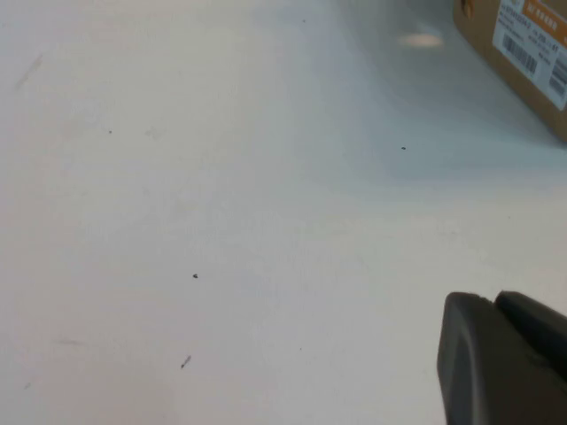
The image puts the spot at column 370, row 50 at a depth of 18 inches.
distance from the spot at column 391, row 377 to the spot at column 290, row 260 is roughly 3 inches
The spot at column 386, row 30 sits 19 inches from the camera.
